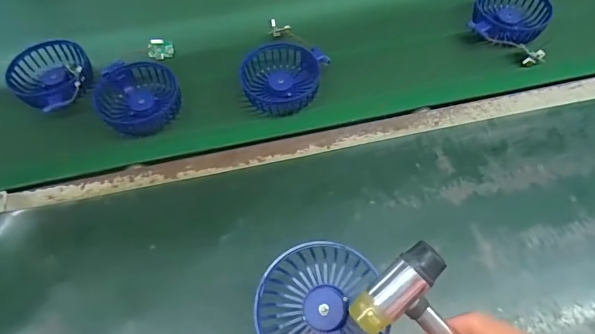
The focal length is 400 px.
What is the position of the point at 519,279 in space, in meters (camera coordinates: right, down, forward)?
(0.190, 0.096, 0.347)

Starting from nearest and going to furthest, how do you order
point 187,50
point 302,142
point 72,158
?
point 302,142, point 72,158, point 187,50

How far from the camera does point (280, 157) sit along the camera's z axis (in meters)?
0.419

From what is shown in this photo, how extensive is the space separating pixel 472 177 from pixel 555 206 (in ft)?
0.252

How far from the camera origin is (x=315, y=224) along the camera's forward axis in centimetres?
38.2

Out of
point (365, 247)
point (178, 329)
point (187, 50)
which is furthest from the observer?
point (187, 50)

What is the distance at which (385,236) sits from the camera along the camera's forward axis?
14.75 inches

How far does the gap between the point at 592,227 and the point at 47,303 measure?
49.1 centimetres

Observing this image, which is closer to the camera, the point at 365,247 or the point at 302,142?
the point at 365,247

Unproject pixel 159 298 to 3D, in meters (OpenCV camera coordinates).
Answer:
(-0.119, 0.113, 0.348)

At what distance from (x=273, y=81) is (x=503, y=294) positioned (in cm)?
30.9

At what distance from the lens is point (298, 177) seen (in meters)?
0.404

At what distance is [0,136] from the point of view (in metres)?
0.688

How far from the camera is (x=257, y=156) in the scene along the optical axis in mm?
421

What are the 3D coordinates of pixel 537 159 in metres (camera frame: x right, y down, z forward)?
(0.242, -0.008, 0.408)

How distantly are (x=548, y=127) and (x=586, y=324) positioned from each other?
197 mm

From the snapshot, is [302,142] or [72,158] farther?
[72,158]

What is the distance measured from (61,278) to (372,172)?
0.990ft

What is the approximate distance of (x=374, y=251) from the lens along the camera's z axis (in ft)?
1.208

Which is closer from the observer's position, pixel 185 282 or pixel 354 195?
pixel 185 282

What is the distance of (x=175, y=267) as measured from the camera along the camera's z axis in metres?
0.362

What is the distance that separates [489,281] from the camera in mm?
348

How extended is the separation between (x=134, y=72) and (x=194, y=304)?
0.900 feet
